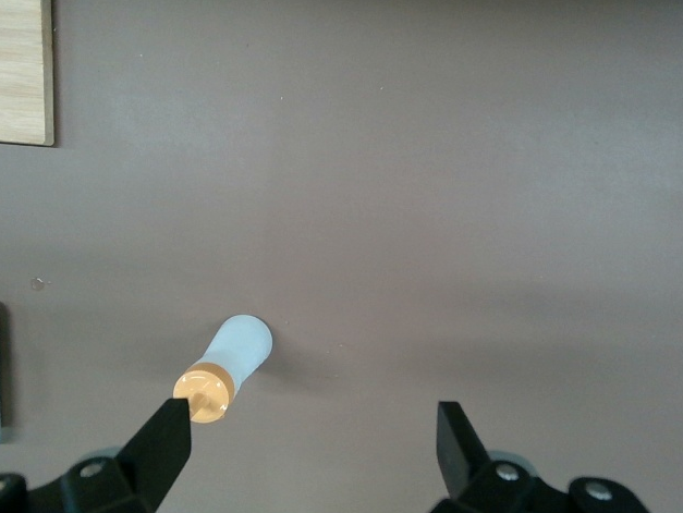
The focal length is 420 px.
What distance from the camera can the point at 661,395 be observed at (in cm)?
52.7

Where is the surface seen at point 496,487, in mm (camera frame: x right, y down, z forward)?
(36, 54, 98)

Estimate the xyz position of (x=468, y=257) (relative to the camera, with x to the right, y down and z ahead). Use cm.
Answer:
(15.5, 0.1, 51.1)

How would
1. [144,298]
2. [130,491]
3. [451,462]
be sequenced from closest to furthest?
[130,491] < [451,462] < [144,298]

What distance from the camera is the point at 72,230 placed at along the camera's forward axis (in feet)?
1.747

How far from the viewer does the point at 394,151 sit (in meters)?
0.497

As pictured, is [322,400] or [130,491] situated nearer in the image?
[130,491]

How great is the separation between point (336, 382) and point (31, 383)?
1.357 ft

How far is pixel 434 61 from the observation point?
480 mm

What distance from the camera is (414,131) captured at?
49.2 cm

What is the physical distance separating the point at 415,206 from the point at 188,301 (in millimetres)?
308

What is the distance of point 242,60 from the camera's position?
49.0 cm

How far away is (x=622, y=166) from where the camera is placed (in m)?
0.487

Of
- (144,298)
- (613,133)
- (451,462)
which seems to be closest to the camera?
(451,462)

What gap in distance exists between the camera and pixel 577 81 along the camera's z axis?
47.5 centimetres

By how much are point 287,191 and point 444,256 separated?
0.207 meters

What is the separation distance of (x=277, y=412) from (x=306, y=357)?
0.087 m

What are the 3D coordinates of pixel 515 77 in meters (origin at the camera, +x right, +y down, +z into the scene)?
(0.200, -0.205, 0.478)

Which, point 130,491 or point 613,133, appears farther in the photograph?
point 613,133

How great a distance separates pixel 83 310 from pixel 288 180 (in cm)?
32.0

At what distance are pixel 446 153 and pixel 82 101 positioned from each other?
17.35 inches

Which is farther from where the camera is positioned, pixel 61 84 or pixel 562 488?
pixel 562 488

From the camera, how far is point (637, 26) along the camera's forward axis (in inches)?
18.28
